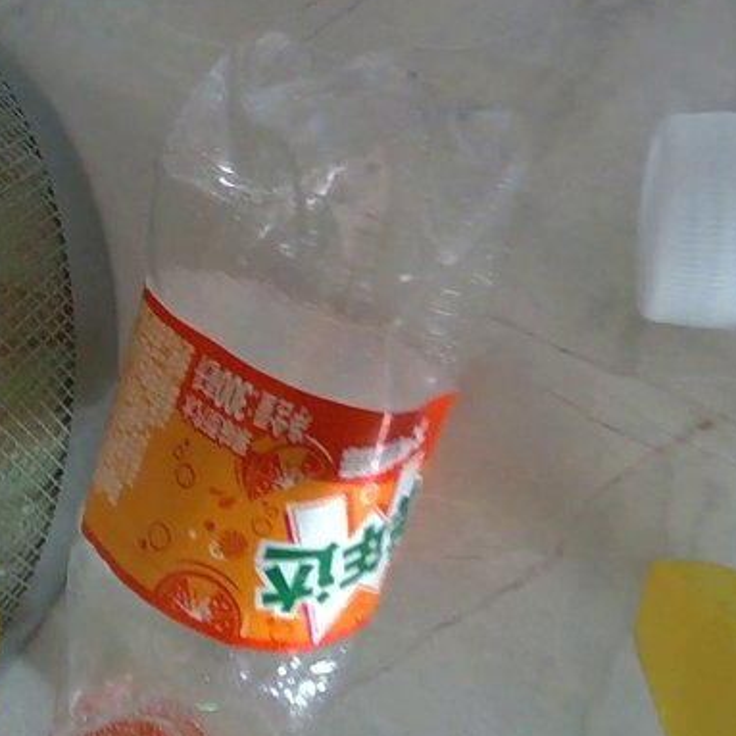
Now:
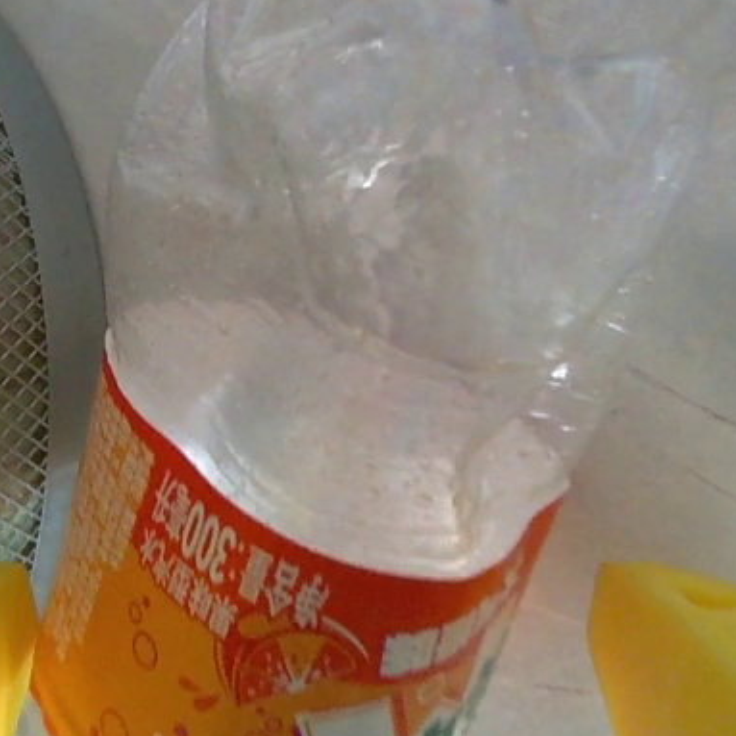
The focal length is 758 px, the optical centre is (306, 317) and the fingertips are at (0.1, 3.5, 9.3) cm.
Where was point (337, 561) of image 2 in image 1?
[316, 397]
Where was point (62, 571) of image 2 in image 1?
[112, 444]
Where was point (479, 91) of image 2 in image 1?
[401, 125]
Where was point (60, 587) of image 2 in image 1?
[111, 454]
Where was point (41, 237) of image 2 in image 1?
[68, 236]
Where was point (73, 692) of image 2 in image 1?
[125, 520]
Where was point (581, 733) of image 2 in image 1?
[480, 587]
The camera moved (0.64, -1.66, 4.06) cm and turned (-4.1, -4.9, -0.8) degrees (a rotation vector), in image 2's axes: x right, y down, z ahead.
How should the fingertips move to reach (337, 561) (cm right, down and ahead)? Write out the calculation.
Match in image 1: (316, 397)
Lens distortion: small
Without the rotation = (316, 397) rotated by (4.1, 4.9, 0.8) degrees = (380, 343)
Disparity in y = 343 - 561 = -218 px
Pixels from centre = 343 - 317 = 26 px
Depth = (focal length * move down - pixels from centre * move ahead) / disparity = (758 * (-1.66) - 26 * 4.06) / (-218) = (-1258.28 - 105.56) / (-218) = -1363.84 / (-218) = 6.3 cm
Right of the camera = (x - centre x) * depth / focal length = (337 - 306) * 6.3 / 758 = 0.3 cm
Down from the camera = (y - centre y) * depth / focal length = (561 - 317) * 6.3 / 758 = 2.0 cm
Offset = (right, down, depth) - fingertips = (0.3, 2.0, 6.3) - (0.1, 3.5, 9.3) = (0.2, -1.5, -3.0) cm
Between the fingers? no
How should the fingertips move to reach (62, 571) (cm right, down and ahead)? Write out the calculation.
Match in image 1: (112, 444)
Lens distortion: small
Without the rotation = (112, 444) rotated by (4.1, 4.9, 0.8) degrees = (180, 385)
Disparity in y = 385 - 571 = -186 px
Pixels from centre = 385 - 317 = 68 px
Depth = (focal length * move down - pixels from centre * move ahead) / disparity = (758 * (-1.66) - 68 * 4.06) / (-186) = (-1258.28 - 276.08) / (-186) = -1534.36 / (-186) = 8.2 cm
Right of the camera = (x - centre x) * depth / focal length = (62 - 306) * 8.2 / 758 = -2.6 cm
Down from the camera = (y - centre y) * depth / focal length = (571 - 317) * 8.2 / 758 = 2.7 cm
Offset = (right, down, depth) - fingertips = (-2.6, 2.7, 8.2) - (0.1, 3.5, 9.3) = (-2.7, -0.8, -1.1) cm
Between the fingers? maybe
